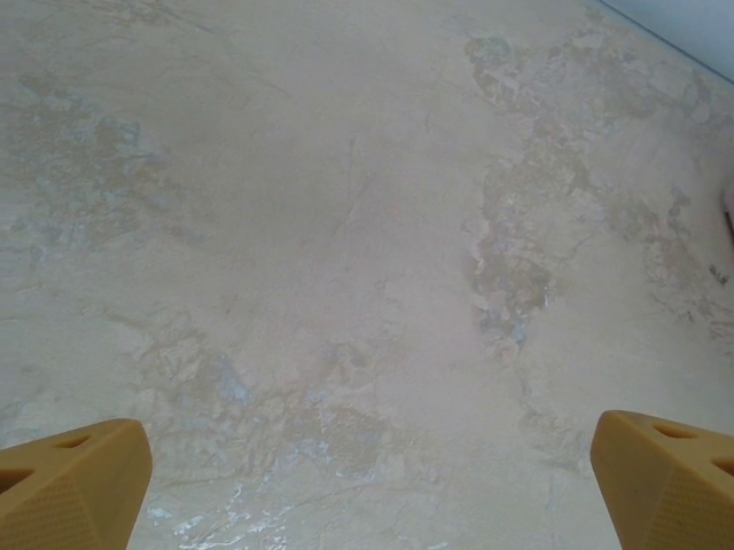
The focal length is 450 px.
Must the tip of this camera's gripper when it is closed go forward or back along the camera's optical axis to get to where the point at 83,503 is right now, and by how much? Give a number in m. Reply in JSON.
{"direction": "back", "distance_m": 0.019}

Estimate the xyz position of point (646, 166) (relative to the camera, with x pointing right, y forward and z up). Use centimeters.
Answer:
(30.3, 47.2, 11.2)

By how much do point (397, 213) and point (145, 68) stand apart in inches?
8.04

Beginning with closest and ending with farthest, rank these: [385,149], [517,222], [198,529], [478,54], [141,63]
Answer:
1. [198,529]
2. [141,63]
3. [385,149]
4. [517,222]
5. [478,54]

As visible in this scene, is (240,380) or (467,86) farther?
(467,86)

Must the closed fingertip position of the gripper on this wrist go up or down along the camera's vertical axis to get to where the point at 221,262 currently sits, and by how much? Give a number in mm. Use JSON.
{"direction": "up", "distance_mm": 40}

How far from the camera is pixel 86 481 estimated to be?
75 millimetres

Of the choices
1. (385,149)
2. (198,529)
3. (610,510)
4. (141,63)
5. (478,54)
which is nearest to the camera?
(610,510)

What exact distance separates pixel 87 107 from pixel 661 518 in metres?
0.341

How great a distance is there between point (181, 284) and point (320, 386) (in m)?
0.110

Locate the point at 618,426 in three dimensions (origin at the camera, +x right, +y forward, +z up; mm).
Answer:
(49, 85, -30)

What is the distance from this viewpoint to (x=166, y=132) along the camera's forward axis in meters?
0.298

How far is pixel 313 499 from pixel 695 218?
48.7 cm

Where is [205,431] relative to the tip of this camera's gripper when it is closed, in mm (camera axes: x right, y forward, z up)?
(-94, 172, -61)

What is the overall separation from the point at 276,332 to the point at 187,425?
76mm

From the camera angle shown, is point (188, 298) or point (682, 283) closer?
point (188, 298)

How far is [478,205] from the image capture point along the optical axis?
37.8 cm

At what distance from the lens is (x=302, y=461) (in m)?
0.281

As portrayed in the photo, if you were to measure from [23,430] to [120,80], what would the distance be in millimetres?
221

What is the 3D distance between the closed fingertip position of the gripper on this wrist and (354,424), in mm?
216

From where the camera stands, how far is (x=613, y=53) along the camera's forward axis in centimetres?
49.8

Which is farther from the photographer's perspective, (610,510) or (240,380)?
(240,380)

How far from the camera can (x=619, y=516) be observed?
0.086m

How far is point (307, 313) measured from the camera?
30.4cm

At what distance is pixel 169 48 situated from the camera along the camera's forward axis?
0.311 meters

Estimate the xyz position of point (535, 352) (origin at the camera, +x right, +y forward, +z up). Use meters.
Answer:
(0.141, 0.365, -0.066)

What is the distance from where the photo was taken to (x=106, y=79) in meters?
0.291
